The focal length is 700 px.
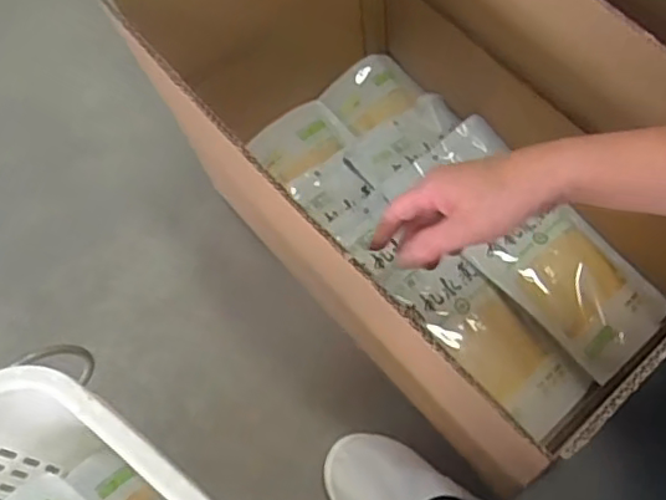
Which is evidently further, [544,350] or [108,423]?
[544,350]

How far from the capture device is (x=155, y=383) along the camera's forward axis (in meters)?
0.849

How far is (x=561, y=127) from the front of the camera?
28.69 inches

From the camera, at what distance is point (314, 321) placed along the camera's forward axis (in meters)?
0.864

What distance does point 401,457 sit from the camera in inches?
27.76

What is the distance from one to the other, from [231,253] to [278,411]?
0.214 m

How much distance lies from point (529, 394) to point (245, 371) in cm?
33.6

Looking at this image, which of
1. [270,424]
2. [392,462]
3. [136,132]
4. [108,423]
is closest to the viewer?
[108,423]

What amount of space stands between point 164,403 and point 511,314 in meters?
0.404

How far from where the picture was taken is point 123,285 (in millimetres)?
913

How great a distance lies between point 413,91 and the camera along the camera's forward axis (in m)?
0.961

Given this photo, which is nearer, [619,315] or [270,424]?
[619,315]

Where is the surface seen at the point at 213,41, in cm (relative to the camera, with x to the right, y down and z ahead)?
(-13.1, -23.5, 81.2)

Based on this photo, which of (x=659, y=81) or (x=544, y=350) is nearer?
(x=659, y=81)

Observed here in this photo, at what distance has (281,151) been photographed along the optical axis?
887mm

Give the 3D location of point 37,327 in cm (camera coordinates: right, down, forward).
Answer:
(-33.6, 8.9, 87.7)

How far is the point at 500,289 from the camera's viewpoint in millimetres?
751

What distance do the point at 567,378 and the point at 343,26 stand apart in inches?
20.34

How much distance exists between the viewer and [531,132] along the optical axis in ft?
2.793

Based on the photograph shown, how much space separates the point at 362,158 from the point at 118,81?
0.381 m

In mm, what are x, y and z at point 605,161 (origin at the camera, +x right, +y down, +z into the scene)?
(178, -58, 435)

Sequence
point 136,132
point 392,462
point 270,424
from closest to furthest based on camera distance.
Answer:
point 392,462, point 270,424, point 136,132

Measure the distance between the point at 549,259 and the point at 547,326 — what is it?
0.077 meters
